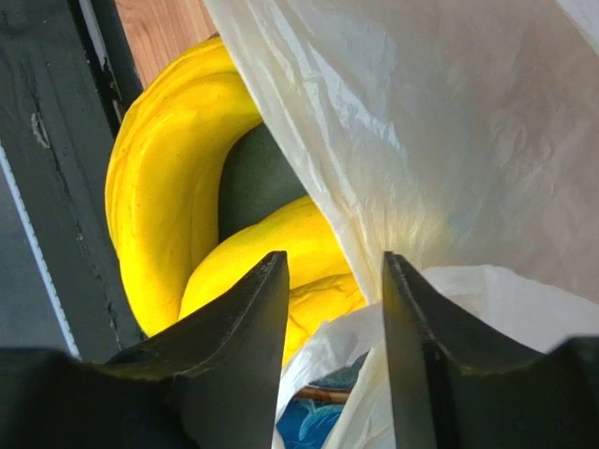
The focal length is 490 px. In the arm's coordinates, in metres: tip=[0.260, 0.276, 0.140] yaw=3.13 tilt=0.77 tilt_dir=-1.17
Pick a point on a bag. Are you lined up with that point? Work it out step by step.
Bag: at (493, 143)
Spot straight below the gripper: (381, 228)
Gap right in the picture ≈ 0.040 m
Gap up in the picture ≈ 0.032 m
Picture right, in the arm's axes = (cos(yaw), sin(yaw)) = (cos(3.13), sin(3.13)) = (-1.000, 0.012)
Picture up, in the arm's axes = (-sin(yaw), cos(yaw)) = (-0.012, -1.000)
Move = gap right × picture right + gap up × picture up = 0.040 × (-1.000, 0.012) + 0.032 × (-0.012, -1.000) = (-0.040, -0.032) m
Goal = tip + move = (0.260, 0.276) + (-0.040, -0.032) = (0.220, 0.244) m
Distance to move = √((-0.040)² + (-0.032)²) = 0.051 m
Lined up (within 0.02 m)? 0.051 ≥ 0.02, so no
